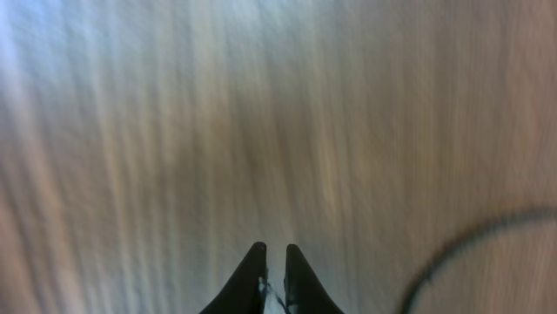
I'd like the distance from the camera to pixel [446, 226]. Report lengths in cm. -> 14.0cm.
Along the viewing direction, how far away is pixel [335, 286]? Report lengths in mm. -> 142mm.
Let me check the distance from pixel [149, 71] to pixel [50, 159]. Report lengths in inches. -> 2.1in.
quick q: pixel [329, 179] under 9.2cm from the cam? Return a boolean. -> False
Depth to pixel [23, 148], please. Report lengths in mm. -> 110mm.
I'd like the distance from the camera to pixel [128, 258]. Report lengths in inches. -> 5.0in.
